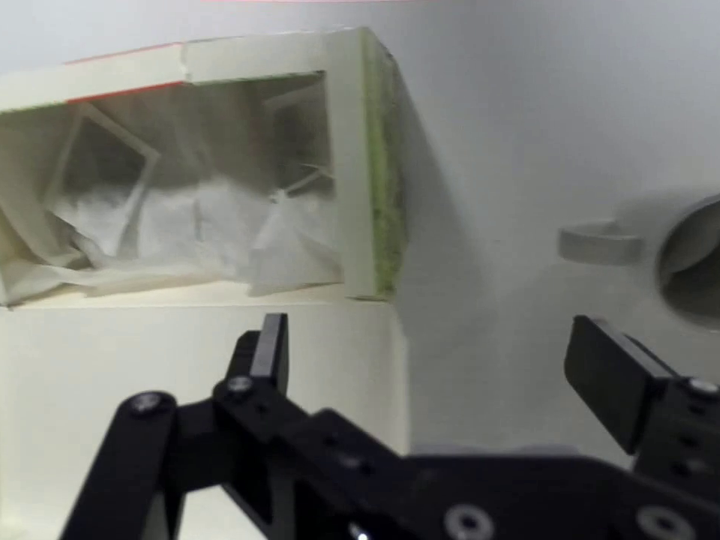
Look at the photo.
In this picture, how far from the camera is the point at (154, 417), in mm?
I'd say 103 millimeters.

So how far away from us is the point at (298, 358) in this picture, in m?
It's roughly 0.283 meters from the lens.

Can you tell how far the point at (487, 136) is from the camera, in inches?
About 14.4 inches.

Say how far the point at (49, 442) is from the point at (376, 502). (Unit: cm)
Straight line: 31.9 centimeters.

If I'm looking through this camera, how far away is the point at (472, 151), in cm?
Around 37.1 centimeters.

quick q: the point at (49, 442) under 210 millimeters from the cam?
nope

